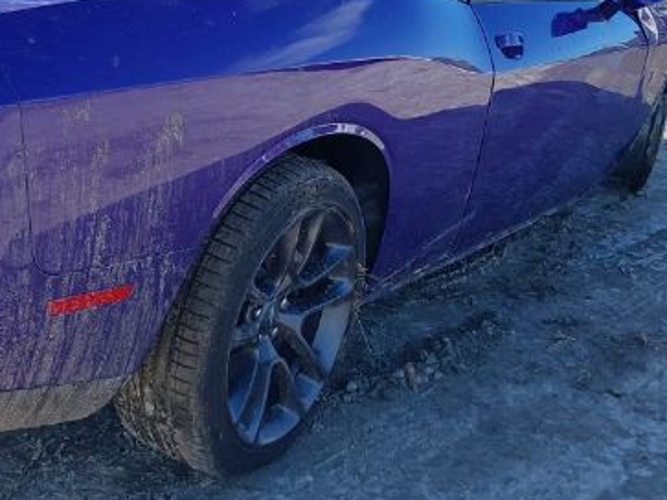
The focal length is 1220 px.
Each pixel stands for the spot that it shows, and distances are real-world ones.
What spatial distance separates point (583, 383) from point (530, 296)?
627mm

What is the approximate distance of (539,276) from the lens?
183 inches

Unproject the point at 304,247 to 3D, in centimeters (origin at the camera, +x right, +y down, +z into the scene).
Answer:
(-7, -1, 306)

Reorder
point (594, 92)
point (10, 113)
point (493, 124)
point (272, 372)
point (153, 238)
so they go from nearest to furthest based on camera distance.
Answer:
point (10, 113), point (153, 238), point (272, 372), point (493, 124), point (594, 92)

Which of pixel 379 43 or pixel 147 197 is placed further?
pixel 379 43

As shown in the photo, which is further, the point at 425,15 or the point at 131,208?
the point at 425,15

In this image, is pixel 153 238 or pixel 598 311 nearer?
pixel 153 238

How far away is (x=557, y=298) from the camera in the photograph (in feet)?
14.7

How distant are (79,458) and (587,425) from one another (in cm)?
148

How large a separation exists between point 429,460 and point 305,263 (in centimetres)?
65

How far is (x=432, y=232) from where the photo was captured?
3663mm

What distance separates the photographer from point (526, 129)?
13.0 ft

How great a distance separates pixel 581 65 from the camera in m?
4.24

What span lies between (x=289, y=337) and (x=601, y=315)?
65.6 inches

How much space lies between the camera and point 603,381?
3926 mm

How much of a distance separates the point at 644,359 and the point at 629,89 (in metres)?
1.19

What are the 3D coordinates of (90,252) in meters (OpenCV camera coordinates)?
(-0.47, 0.01, 2.37)

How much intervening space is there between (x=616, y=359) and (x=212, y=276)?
1.83m

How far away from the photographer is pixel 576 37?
4.21 metres

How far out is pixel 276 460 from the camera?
3201 mm

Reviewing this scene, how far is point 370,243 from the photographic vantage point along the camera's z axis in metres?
3.45

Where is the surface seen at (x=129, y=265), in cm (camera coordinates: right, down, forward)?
(-41, 3, 246)

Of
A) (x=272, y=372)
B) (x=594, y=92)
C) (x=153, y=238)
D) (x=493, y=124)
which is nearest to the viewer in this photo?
(x=153, y=238)
